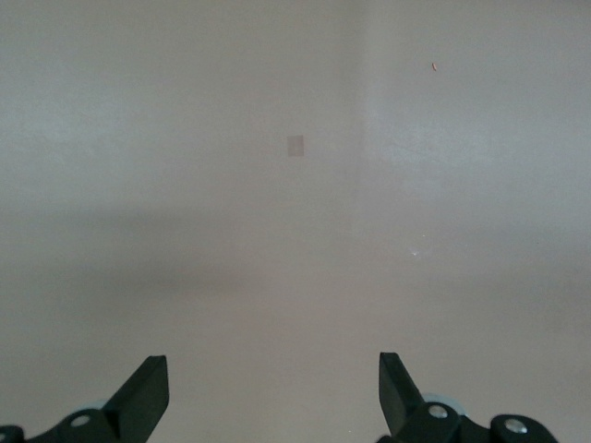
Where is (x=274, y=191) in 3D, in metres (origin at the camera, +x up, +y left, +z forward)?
(0.050, 0.035, 0.526)

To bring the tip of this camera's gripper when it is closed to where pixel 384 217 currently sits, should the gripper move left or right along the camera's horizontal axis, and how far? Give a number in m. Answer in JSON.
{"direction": "right", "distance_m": 0.140}

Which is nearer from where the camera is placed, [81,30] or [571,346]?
[81,30]

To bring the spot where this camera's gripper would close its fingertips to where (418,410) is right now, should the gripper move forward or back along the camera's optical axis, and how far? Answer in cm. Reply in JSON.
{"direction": "back", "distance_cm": 5.6}

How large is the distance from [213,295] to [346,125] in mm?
323

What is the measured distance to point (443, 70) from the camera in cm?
50.4

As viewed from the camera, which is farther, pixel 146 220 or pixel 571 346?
pixel 571 346

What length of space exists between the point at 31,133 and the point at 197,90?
9.45 inches

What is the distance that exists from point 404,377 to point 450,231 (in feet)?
1.533

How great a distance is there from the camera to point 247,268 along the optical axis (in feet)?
1.788

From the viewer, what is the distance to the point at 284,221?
534mm

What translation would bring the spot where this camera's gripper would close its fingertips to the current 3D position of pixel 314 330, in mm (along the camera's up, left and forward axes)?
(-105, -36, 404)

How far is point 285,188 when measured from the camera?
0.526m

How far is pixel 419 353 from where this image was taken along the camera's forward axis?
22.91 inches

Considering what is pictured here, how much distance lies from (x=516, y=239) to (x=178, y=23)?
587mm

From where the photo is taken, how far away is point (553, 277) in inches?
22.33

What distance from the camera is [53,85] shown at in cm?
48.8

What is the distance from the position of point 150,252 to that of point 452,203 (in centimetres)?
46.1

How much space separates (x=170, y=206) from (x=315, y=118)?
0.807 feet

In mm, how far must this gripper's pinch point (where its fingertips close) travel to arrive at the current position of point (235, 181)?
387

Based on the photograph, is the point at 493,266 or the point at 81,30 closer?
the point at 81,30

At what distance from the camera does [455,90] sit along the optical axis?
1.673 ft

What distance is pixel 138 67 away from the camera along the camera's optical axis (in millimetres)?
488

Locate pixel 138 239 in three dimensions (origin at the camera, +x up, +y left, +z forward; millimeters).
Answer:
(-21, 237, 531)

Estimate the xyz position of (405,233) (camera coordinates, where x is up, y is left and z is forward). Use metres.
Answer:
(-0.011, -0.164, 0.545)
